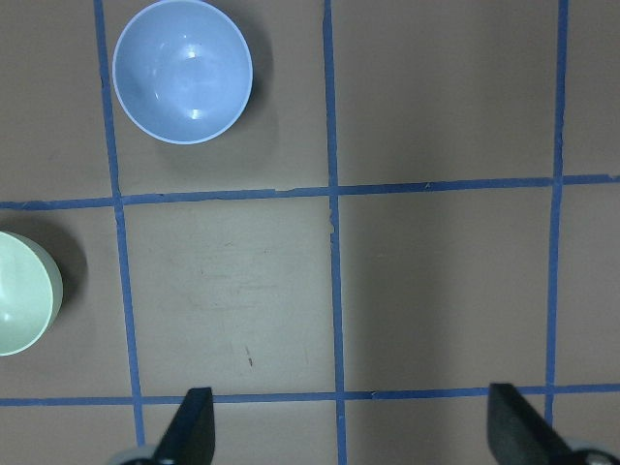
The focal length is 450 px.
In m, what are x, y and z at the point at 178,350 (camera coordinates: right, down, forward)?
(-0.157, 0.136, 0.527)

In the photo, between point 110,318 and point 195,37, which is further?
point 110,318

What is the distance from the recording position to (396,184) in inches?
19.37

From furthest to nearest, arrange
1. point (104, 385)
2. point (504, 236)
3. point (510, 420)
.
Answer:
1. point (104, 385)
2. point (504, 236)
3. point (510, 420)

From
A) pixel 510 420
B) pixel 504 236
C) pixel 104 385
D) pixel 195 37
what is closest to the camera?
pixel 510 420

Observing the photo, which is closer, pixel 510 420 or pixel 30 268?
pixel 510 420

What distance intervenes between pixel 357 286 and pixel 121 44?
1.134ft

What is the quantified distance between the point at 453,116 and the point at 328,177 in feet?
0.485

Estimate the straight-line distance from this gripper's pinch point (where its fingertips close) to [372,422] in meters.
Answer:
0.410

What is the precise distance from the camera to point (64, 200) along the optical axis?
1.664 ft

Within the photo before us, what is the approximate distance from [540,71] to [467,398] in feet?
1.218

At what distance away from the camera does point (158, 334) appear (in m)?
0.525

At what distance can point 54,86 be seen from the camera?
0.490 meters

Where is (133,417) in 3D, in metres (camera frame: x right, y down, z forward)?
(-0.216, 0.220, 0.541)

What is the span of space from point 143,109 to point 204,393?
38.6cm

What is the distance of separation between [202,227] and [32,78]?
245mm

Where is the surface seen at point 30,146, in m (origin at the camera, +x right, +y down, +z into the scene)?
(-0.315, -0.098, 0.500)

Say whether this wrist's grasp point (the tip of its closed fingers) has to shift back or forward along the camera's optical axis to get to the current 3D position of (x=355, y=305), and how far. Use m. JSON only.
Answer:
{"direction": "forward", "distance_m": 0.352}

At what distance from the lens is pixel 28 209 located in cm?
51.0

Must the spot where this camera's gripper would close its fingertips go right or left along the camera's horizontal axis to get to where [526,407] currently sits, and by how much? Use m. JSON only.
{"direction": "right", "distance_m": 0.048}

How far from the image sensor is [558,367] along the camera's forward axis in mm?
515

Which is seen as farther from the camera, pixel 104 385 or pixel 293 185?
pixel 104 385

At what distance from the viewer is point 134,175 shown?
1.641 ft

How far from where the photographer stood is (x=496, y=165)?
1.593 feet

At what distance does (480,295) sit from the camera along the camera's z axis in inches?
19.90

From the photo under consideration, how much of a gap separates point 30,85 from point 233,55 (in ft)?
0.764

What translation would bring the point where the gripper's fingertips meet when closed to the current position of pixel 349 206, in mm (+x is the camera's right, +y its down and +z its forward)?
(28, -88, 337)
